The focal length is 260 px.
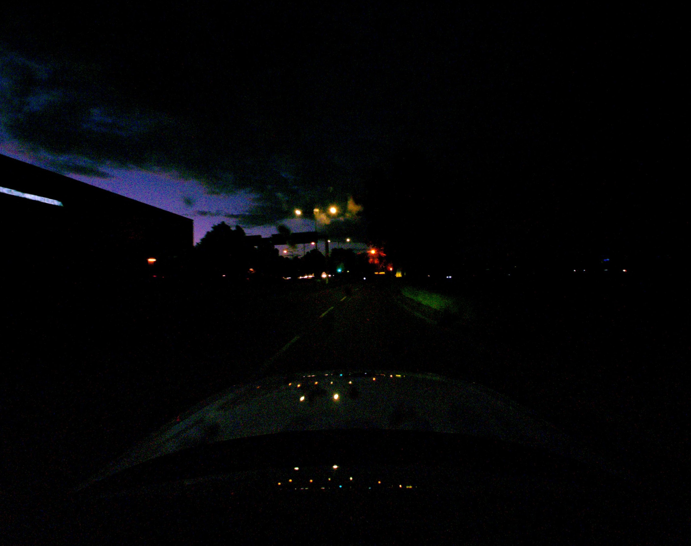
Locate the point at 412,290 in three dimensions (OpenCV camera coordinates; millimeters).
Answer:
(3163, 942, 13228)

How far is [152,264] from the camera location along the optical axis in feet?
140

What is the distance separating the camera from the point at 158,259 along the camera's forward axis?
171 feet

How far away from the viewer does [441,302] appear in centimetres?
864

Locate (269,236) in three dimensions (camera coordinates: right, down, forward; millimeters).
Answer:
(-11738, -5022, 37542)

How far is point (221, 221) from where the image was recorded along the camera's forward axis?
57.9m

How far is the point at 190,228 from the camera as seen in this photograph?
2401 inches

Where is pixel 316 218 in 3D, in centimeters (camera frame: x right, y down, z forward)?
(-369, -560, 2782)

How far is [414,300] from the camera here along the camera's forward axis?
12072 mm

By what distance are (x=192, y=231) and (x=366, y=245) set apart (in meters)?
48.8

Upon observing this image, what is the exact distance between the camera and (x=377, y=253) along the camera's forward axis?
3324 centimetres

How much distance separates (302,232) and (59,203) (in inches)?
1260

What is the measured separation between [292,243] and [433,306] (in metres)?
31.5

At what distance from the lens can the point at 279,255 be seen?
72.8 metres

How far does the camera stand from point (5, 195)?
29.1m

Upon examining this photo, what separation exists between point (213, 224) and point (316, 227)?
39750mm
